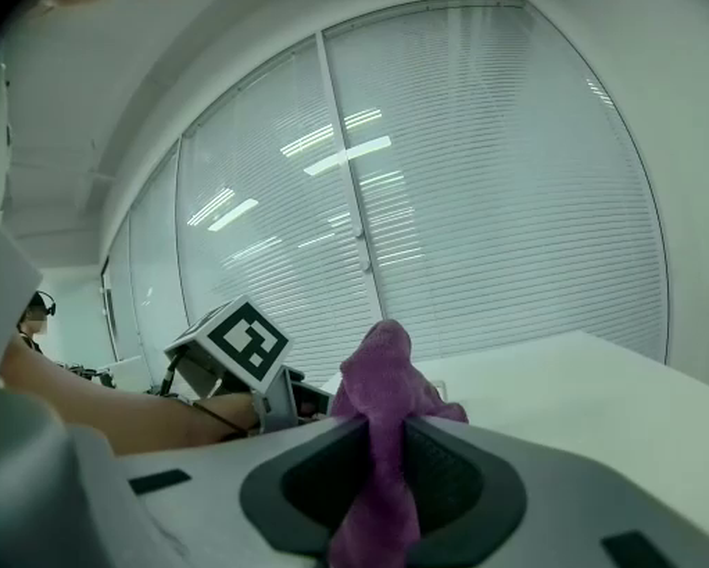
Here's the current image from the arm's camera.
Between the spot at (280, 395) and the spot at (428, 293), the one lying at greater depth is the spot at (428, 293).
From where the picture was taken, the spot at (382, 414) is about 9.3 centimetres away.
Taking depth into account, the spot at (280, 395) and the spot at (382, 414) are 10.1 centimetres apart.
